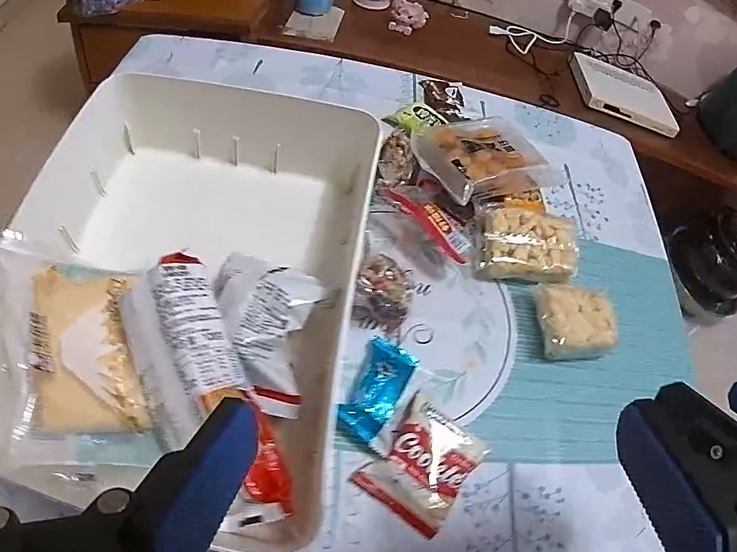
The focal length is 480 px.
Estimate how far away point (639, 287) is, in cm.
49.5
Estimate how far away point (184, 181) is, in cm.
39.5
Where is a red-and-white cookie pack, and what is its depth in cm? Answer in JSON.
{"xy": [427, 465], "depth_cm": 32.3}
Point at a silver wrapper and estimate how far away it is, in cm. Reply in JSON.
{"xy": [268, 314], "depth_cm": 31.2}
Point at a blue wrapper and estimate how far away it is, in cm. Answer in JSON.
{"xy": [377, 395], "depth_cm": 33.6}
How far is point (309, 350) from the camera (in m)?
0.326
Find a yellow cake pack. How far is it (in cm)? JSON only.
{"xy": [73, 352], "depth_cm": 23.3}
